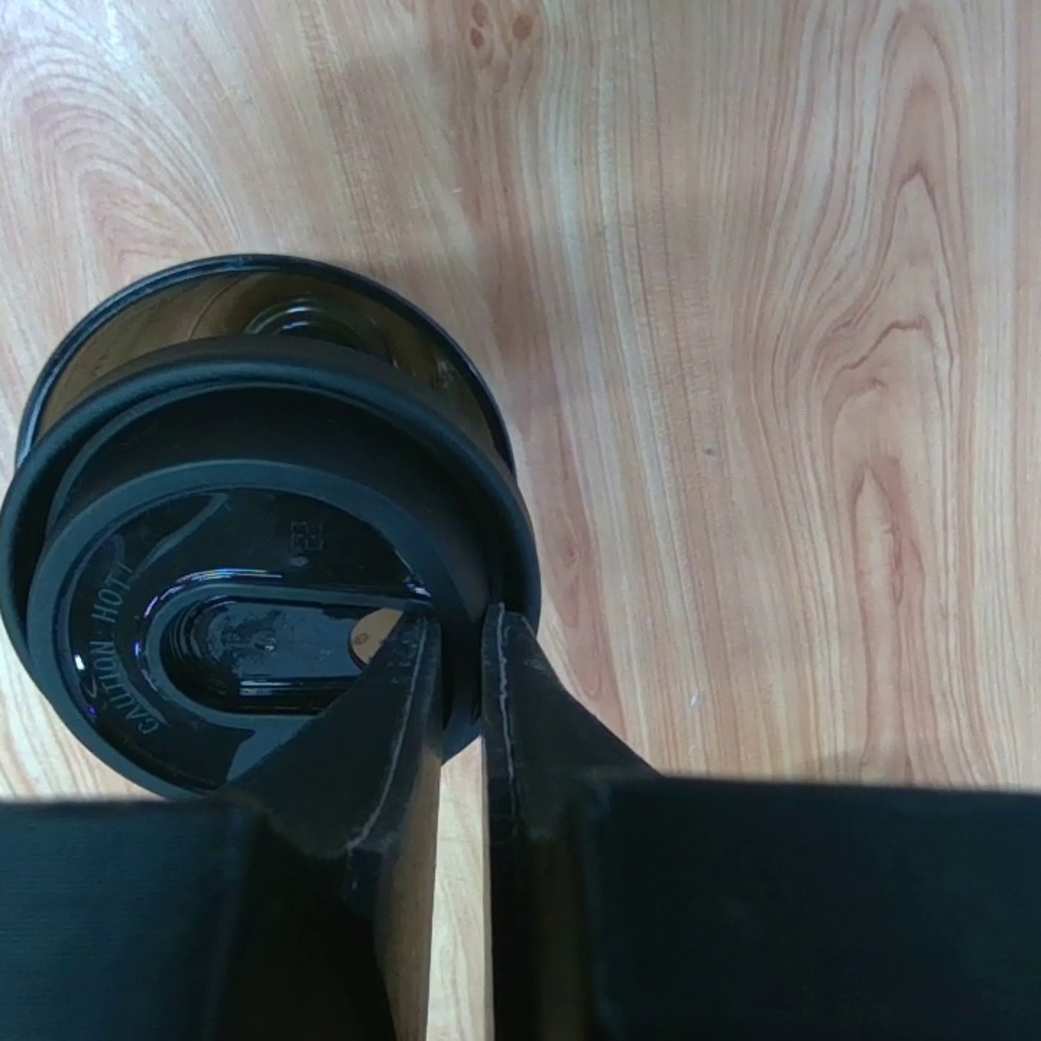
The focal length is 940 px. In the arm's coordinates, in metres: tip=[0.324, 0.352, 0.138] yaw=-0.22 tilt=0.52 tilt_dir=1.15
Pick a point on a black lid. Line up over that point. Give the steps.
Black lid: at (260, 586)
Going straight down, the gripper lands at: (409, 422)
Offset right in the picture ≈ -0.030 m
Offset up in the picture ≈ 0.010 m (as if seen from straight overhead; perspective puts the point's pixel below the landing spot)
Picture right, in the arm's axes = (cos(yaw), sin(yaw)) = (cos(-0.22), sin(-0.22)) = (0.976, -0.218)
Picture up, in the arm's axes = (-sin(yaw), cos(yaw)) = (0.218, 0.976)
Move = offset right · picture right + offset up · picture up = -0.030 · (0.976, -0.218) + 0.010 · (0.218, 0.976) = (-0.027, 0.016) m
Target = tip + move = (0.324, 0.352) + (-0.027, 0.016) = (0.297, 0.368) m
Distance to move = √((-0.027)² + 0.016²) = 0.031 m
Lined up already (within 0.02 m)? 0.031 ≥ 0.02, so no
